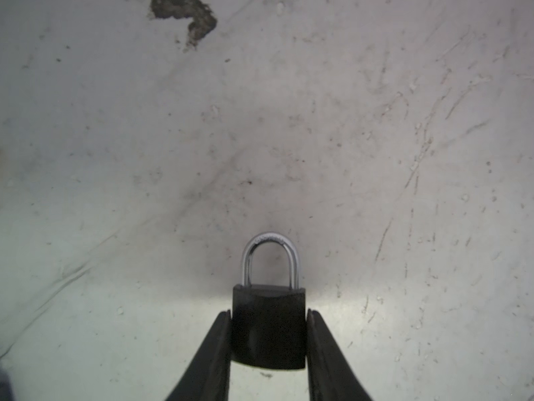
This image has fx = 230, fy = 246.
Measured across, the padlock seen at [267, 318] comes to 3 centimeters.
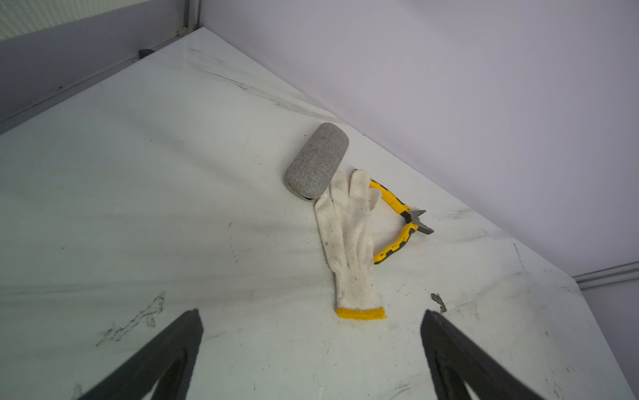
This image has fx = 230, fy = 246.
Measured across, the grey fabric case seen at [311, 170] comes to 6 centimeters.
